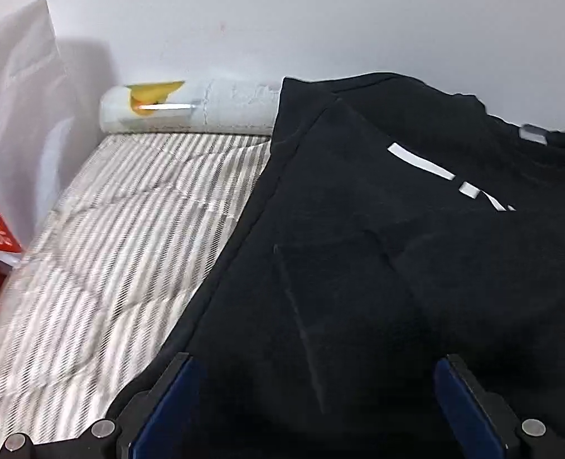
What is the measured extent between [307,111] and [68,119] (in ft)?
0.832

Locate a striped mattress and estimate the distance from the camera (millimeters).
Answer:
(113, 236), 216 millimeters

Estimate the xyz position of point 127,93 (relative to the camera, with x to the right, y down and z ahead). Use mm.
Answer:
(-158, -138, 305)

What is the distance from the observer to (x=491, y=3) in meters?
0.255

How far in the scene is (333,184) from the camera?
9.20 inches

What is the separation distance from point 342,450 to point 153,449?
80 mm

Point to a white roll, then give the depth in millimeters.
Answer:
(191,107), 301 millimeters

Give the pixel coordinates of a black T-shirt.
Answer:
[436, 258]

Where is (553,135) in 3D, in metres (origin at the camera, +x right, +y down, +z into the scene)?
(0.309, -0.121, 0.300)

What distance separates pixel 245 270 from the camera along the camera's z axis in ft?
0.587

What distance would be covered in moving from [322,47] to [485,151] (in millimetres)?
192

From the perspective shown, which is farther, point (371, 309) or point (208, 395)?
point (371, 309)

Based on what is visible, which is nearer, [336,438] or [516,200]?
[336,438]

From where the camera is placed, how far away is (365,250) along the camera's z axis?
192 millimetres

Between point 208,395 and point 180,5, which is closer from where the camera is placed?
point 208,395

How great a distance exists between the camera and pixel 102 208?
23.7cm

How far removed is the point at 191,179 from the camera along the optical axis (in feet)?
0.863

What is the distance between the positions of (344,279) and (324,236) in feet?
0.109

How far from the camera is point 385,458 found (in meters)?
0.112

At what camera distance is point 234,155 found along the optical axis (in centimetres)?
28.5
